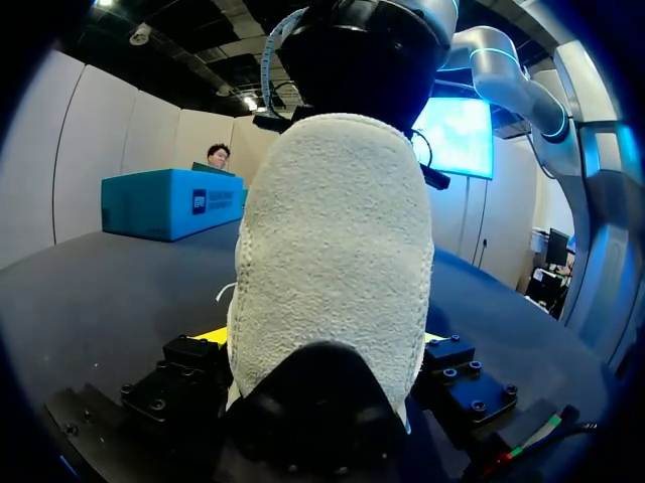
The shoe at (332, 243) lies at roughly 2.0 inches from the camera.
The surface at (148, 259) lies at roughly 9.6 inches from the camera.
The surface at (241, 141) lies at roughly 96.4 inches from the camera.
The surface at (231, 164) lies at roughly 99.6 inches from the camera.
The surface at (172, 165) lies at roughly 73.9 inches from the camera.
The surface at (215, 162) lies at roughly 65.1 inches from the camera.
